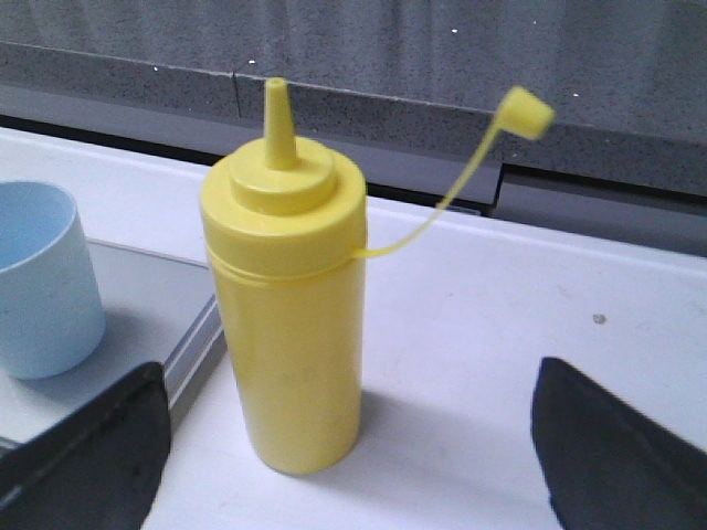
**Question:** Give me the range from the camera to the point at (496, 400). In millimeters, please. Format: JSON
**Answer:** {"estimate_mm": 320}

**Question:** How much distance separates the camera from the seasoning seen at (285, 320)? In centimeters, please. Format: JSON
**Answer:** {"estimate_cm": 19.6}

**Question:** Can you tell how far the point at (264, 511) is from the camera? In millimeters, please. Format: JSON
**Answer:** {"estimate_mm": 268}

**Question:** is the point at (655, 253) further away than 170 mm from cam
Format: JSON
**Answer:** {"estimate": true}

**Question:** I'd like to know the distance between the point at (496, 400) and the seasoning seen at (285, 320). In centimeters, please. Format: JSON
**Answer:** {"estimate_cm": 17.6}

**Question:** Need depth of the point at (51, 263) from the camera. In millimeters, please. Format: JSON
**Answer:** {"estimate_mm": 241}

